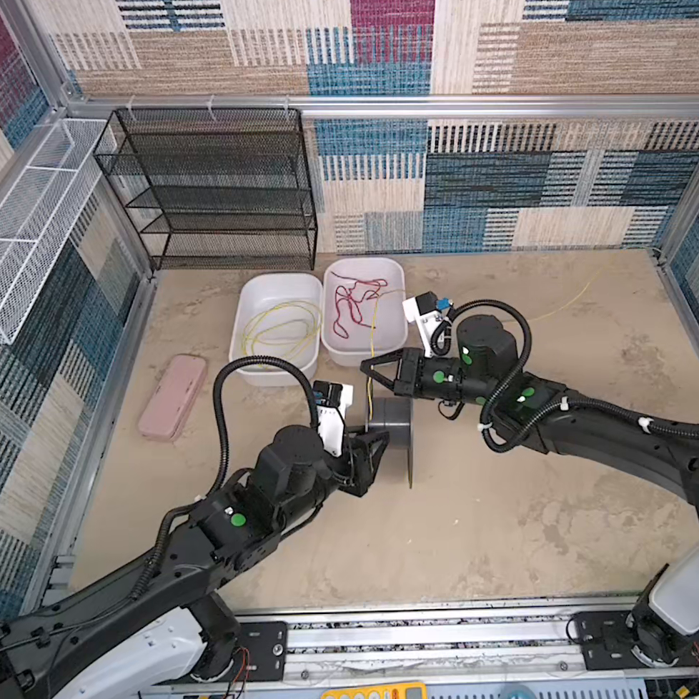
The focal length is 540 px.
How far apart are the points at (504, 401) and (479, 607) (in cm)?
36.0
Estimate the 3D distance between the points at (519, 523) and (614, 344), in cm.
43.0
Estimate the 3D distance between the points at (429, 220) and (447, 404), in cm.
59.4
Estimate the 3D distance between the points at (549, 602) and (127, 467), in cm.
71.9
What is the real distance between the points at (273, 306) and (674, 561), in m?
0.815
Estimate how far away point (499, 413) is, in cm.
65.2
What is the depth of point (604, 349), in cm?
105.7
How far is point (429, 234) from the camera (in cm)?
124.3
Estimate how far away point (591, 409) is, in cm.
58.6
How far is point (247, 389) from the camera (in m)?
1.009
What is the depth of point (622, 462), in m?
0.554
